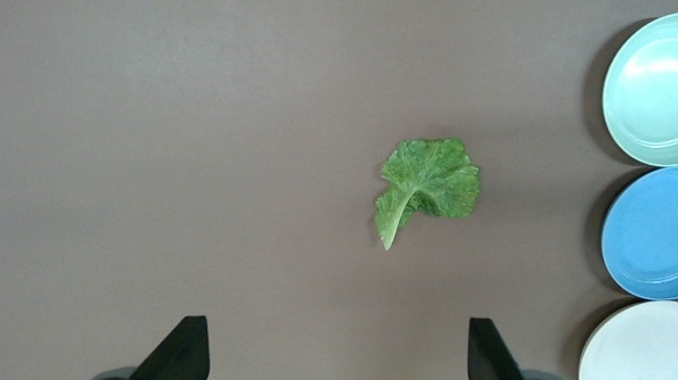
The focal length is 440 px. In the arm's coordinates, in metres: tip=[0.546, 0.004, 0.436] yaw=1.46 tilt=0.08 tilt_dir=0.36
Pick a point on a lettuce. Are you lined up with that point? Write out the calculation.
Lettuce: pixel (432, 176)
Spot straight below the gripper: (345, 170)
Gap right in the picture ≈ 0.116 m
Gap up in the picture ≈ -0.010 m
Picture right, in the arm's axes = (cos(yaw), sin(yaw)) = (cos(1.46), sin(1.46)) = (0.111, 0.994)
Picture up, in the arm's axes = (-sin(yaw), cos(yaw)) = (-0.994, 0.111)
Move = gap right × picture right + gap up × picture up = 0.116 × (0.111, 0.994) + (-0.010) × (-0.994, 0.111) = (0.023, 0.114) m
New position = tip + move = (0.546, 0.004) + (0.023, 0.114) = (0.569, 0.118) m
Length of the move = √(0.023² + 0.114²) = 0.116 m
Lined up (within 0.02 m)? 0.116 ≥ 0.02, so no
